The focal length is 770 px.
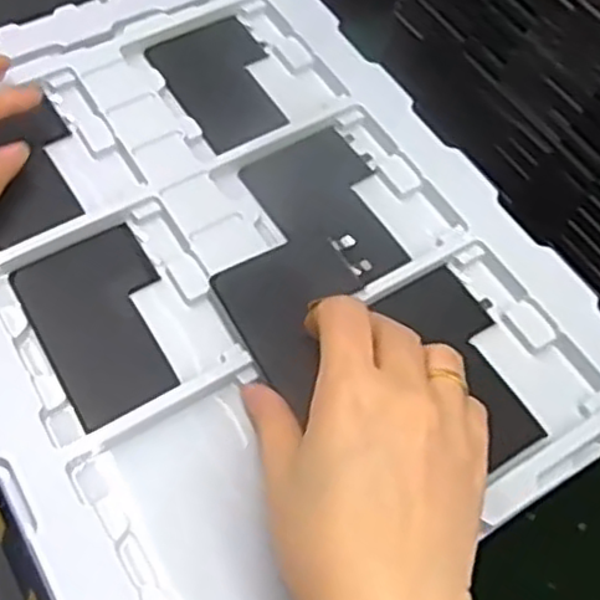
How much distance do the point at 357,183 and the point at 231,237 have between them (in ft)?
0.27

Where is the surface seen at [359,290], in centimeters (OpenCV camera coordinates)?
(2.6, -0.6, 37.7)

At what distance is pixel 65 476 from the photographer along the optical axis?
12.41 inches

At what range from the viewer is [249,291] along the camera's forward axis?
0.36 metres

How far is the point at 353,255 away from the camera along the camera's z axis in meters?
0.39

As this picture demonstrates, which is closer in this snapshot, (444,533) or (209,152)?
(444,533)

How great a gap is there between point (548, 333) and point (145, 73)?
0.25m

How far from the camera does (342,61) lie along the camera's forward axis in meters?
0.44

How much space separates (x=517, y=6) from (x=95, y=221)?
23.6 centimetres

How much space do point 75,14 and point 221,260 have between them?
0.700 ft

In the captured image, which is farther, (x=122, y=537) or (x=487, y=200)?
(x=487, y=200)

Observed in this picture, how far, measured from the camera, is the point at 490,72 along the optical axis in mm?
426

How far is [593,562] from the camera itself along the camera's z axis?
0.43 m

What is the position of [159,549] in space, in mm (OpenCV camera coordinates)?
(-58, 100, 319)

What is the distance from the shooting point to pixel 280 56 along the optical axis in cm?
45.0

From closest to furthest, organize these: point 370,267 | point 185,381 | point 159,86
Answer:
point 185,381 < point 370,267 < point 159,86

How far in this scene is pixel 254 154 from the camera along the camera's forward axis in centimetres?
40.8

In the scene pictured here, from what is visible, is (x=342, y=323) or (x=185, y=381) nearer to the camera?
(x=342, y=323)

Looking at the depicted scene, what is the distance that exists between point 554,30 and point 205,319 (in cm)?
21.8

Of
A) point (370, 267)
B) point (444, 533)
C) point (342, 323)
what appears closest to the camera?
point (444, 533)

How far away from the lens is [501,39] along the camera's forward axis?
0.41 metres

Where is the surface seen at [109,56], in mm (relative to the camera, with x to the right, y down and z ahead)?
(-109, -140, 422)

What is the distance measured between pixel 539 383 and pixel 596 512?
0.10m
